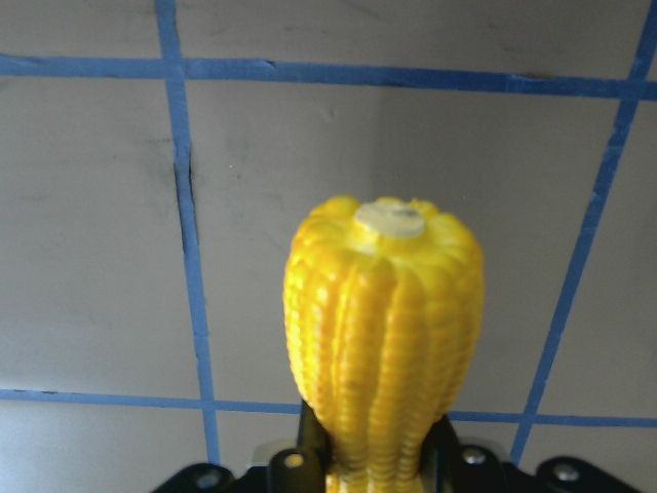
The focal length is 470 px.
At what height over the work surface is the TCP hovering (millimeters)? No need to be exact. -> 143 millimeters
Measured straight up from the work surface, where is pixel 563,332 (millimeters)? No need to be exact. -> 0 millimeters
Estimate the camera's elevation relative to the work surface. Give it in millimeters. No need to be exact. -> 259 millimeters
